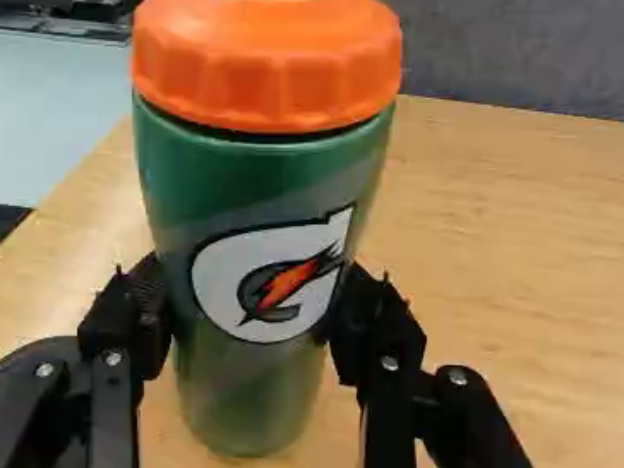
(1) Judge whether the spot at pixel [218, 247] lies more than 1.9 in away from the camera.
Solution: Yes
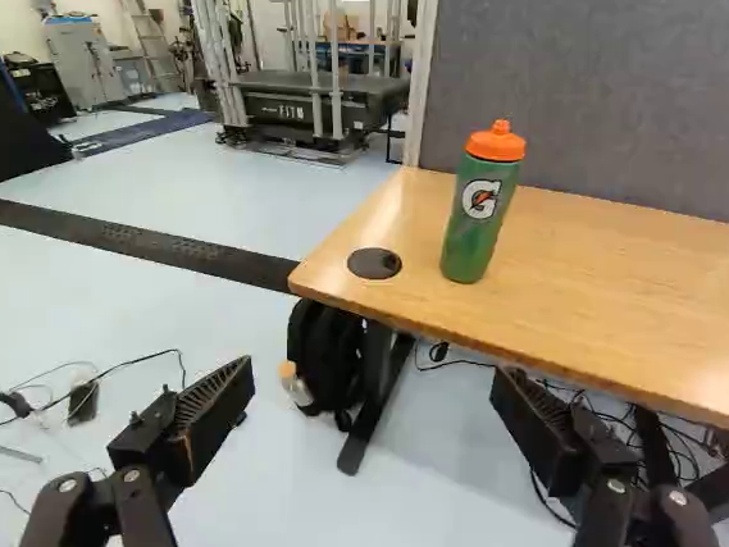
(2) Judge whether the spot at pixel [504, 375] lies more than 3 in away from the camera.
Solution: Yes
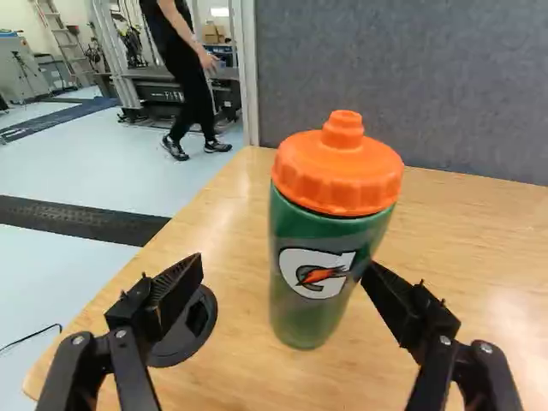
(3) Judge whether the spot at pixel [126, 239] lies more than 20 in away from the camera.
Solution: Yes
